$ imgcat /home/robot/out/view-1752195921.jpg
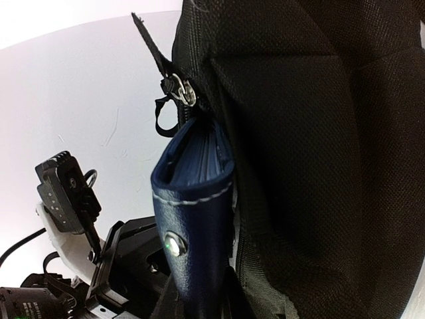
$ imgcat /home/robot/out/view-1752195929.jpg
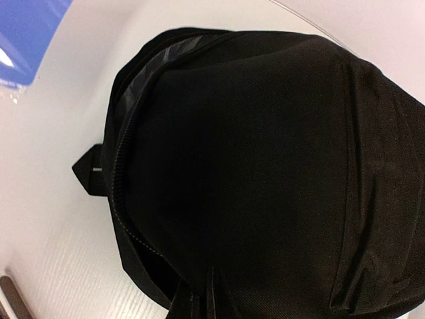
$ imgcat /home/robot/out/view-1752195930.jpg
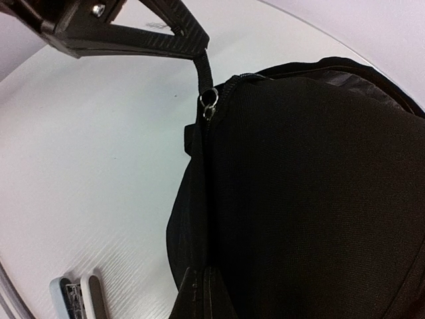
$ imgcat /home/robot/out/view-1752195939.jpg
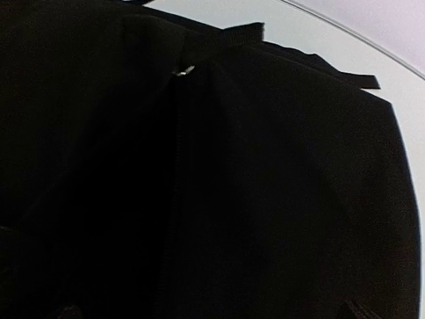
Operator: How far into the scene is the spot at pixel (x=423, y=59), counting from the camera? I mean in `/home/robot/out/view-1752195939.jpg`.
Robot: 47.5 cm
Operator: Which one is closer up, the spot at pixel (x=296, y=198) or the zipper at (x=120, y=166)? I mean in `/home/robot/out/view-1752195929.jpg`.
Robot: the zipper at (x=120, y=166)
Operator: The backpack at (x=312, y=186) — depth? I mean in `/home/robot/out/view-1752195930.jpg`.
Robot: 12.3 cm
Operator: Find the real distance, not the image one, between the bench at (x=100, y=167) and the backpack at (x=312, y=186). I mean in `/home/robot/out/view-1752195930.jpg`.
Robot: 22.9 cm
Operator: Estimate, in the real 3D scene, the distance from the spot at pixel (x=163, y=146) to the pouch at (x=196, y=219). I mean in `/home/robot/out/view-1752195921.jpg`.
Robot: 64.0 cm
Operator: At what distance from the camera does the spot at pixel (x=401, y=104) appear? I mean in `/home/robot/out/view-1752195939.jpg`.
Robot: 40.7 cm
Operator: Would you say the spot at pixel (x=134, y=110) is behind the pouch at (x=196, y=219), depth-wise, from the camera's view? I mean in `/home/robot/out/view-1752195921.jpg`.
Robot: yes
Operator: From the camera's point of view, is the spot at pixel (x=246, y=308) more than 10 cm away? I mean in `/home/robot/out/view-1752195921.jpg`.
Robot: no
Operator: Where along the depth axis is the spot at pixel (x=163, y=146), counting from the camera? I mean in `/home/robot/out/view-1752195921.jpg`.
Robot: 67.8 cm
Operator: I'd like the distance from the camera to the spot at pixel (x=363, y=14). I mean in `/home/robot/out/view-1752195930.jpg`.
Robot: 35.6 cm
